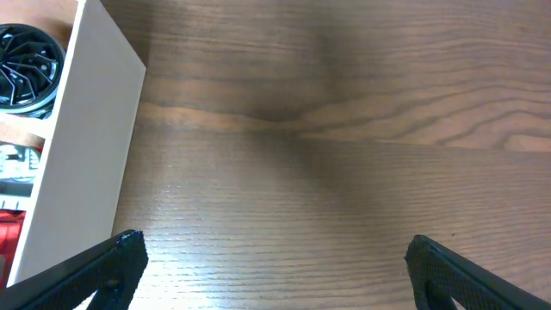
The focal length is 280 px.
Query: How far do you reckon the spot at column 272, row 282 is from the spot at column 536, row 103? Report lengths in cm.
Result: 33.9 cm
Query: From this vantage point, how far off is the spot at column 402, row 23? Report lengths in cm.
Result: 28.8 cm
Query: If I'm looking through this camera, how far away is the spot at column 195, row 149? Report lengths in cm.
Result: 23.9 cm
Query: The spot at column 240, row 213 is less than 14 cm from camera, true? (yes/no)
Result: No
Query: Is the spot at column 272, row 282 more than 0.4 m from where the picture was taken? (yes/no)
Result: No
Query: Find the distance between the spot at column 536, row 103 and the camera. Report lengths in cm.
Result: 30.3 cm
